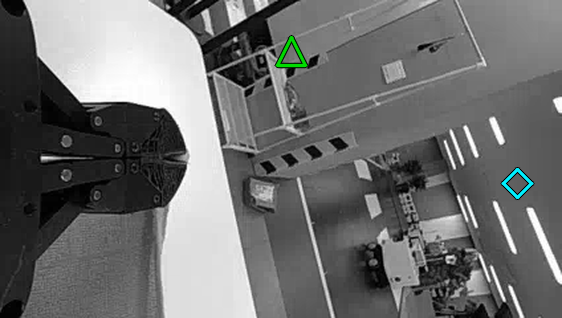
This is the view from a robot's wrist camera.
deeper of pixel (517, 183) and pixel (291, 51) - Pixel (517, 183).
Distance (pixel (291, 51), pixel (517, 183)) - 519 centimetres.
